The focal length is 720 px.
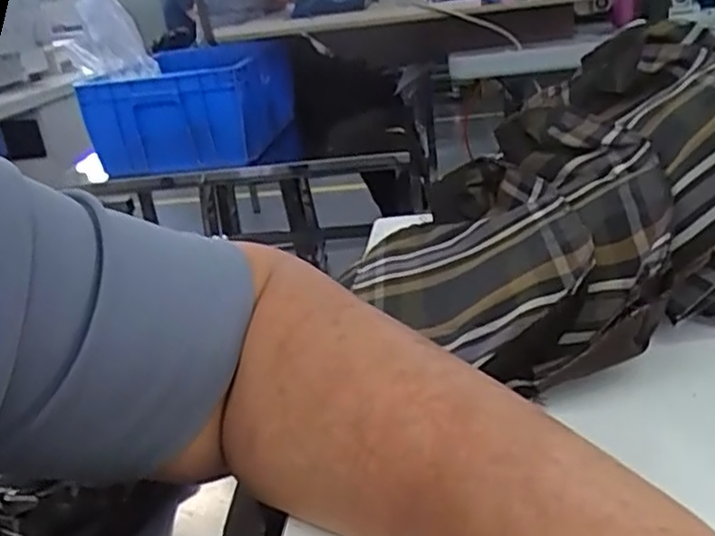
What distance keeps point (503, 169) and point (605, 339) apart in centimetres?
21.5

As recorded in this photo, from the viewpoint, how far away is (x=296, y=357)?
27.6 centimetres

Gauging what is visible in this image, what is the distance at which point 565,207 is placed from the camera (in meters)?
0.451

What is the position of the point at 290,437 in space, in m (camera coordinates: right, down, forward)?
(-0.025, 0.063, 0.267)

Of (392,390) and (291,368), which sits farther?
(291,368)

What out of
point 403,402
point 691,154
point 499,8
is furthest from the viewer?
point 499,8

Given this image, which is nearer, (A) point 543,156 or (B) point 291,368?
(B) point 291,368

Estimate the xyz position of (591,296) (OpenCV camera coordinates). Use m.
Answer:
(0.121, 0.015, 0.372)

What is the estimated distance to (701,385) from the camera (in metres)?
0.366

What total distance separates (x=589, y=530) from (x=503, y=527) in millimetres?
24

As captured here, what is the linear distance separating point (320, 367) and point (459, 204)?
29.9 centimetres

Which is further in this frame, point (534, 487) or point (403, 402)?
point (403, 402)

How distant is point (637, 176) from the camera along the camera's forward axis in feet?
1.394

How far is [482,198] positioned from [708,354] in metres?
0.205

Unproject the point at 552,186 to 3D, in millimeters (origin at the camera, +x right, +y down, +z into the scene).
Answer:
(131, -55, 486)

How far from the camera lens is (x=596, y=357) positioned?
0.326m

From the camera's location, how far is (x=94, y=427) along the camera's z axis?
30.3 cm

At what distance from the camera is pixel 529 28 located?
61.59 inches

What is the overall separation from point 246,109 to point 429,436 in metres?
1.406

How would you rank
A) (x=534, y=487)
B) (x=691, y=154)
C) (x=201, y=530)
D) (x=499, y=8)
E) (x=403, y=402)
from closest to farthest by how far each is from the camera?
(x=534, y=487)
(x=403, y=402)
(x=691, y=154)
(x=201, y=530)
(x=499, y=8)

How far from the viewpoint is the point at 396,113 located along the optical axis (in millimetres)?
1887

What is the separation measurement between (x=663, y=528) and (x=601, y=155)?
32.5cm

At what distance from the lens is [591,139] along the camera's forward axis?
0.468 metres
